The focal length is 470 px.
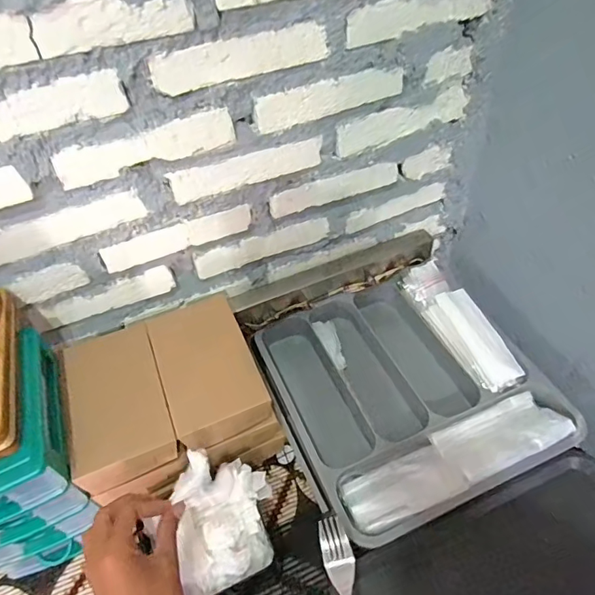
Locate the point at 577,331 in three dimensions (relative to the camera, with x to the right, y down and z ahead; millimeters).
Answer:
(384, 46, 649)

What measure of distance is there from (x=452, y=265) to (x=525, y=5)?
0.413 m

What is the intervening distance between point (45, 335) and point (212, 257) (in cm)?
23.9

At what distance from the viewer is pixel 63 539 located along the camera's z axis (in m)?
0.527

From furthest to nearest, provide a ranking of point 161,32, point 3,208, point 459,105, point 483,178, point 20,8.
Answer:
point 483,178
point 459,105
point 3,208
point 161,32
point 20,8

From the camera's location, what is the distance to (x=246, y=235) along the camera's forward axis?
25.35 inches

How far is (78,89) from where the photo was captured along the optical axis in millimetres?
443

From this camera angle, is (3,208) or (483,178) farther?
(483,178)

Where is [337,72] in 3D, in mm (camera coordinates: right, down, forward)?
(45, -257, 535)

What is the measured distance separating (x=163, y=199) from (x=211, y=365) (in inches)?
8.17

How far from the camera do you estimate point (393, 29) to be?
0.528 meters

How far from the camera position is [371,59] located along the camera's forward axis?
54.2cm

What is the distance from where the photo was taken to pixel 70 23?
0.399 meters

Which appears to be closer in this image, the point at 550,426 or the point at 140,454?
the point at 140,454

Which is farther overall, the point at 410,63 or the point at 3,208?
the point at 410,63

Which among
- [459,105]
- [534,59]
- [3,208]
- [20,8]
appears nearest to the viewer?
[20,8]

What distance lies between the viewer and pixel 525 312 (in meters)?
0.721

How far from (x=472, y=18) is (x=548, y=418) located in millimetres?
490

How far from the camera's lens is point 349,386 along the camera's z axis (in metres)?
0.679

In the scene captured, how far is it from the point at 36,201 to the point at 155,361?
22.3 centimetres

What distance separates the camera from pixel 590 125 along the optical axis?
0.532m

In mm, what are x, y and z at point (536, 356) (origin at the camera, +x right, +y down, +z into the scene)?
(367, 90, 727)

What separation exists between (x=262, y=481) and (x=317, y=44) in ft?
1.587
